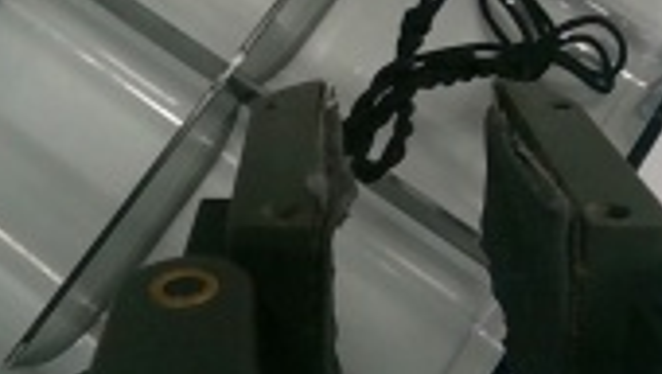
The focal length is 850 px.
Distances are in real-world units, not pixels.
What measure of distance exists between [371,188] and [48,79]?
0.223 feet

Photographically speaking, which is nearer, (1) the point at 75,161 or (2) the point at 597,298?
(2) the point at 597,298

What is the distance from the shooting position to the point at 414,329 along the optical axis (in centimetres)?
15.8

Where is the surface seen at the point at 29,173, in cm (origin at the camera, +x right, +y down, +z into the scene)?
(-5.9, -0.3, 16.5)

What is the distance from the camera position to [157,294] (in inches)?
2.76

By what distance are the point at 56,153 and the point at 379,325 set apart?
2.77 inches

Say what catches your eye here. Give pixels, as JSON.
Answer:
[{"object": "black twisted cord", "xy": [469, 48]}]

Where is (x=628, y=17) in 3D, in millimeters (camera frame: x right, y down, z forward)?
(58, -33, 162)

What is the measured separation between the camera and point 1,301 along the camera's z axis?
16.3 cm

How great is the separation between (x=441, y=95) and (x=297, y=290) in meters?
0.094

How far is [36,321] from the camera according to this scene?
15.4 cm

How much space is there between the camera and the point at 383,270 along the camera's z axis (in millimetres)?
160

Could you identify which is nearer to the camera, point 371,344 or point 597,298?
point 597,298

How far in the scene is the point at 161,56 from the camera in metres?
0.167

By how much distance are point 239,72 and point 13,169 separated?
5.1cm

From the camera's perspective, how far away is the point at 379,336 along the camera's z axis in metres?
0.158

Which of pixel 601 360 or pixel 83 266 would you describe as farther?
pixel 83 266

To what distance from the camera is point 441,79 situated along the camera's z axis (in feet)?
0.516
